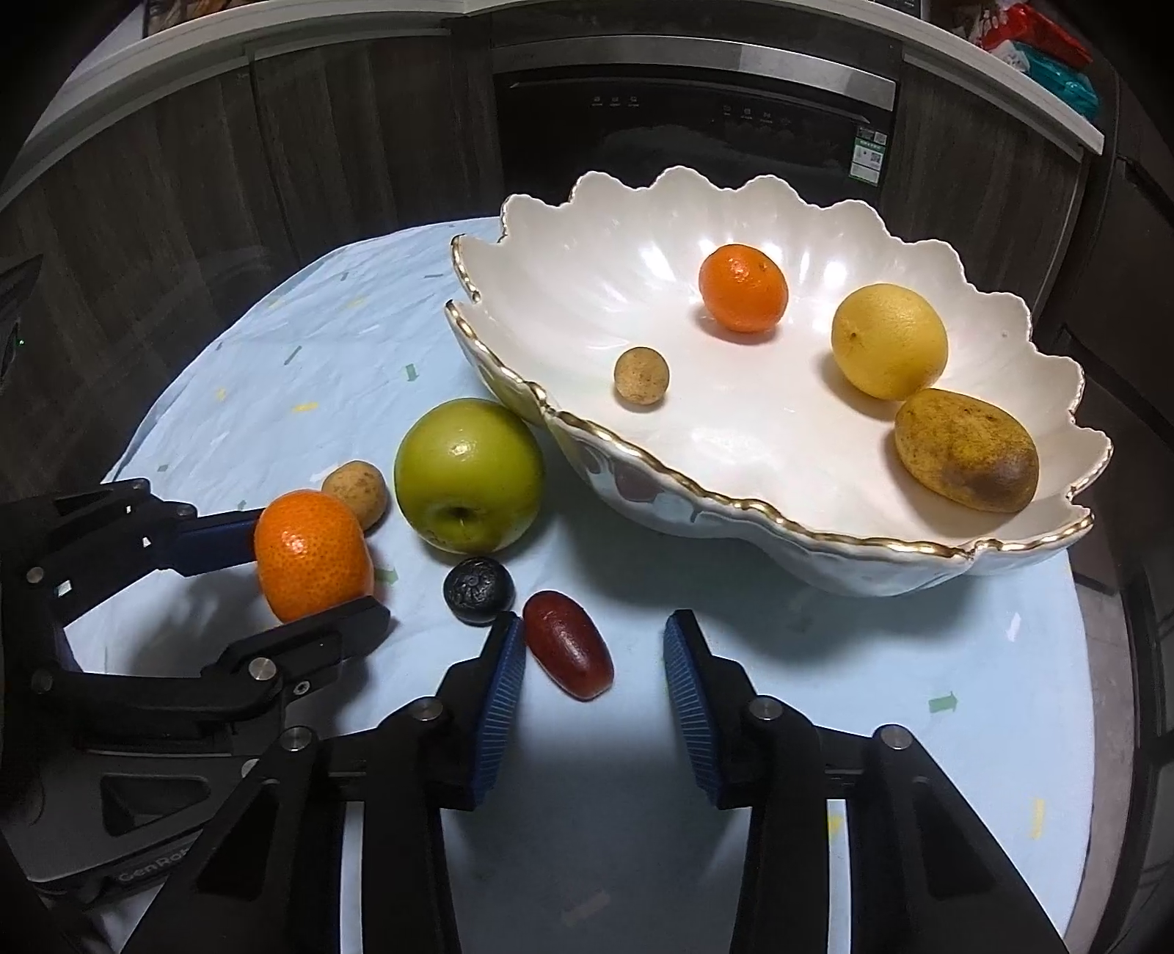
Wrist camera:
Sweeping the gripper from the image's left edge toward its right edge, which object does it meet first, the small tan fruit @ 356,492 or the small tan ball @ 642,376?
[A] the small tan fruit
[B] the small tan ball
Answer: A
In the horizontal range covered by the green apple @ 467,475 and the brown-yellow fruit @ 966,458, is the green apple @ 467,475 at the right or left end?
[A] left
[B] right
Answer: A
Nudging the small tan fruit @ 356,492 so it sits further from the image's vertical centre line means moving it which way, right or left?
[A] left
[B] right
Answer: A
